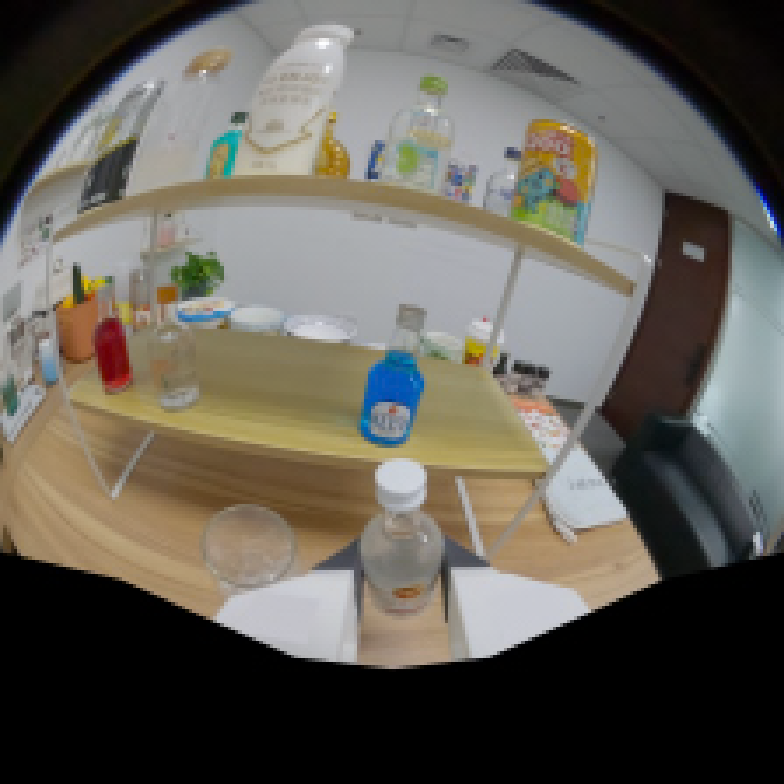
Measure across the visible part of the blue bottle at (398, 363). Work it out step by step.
Actual size ≈ 9.7 cm
Edges: (383, 442), (411, 304)
Size in pixels = √((411 - 383)² + (442 - 304)²) = 141 px
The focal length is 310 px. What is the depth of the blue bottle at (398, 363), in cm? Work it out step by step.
Distance from the camera = focal length × actual size / size in pixels = 310 × 9.7 / 141 = 21.3 cm
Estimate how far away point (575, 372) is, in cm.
237.1
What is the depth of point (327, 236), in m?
1.71
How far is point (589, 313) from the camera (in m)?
2.08
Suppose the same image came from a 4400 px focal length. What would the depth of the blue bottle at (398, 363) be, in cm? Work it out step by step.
Distance from the camera = focal length × actual size / size in pixels = 4400 × 9.7 / 141 = 302.7 cm
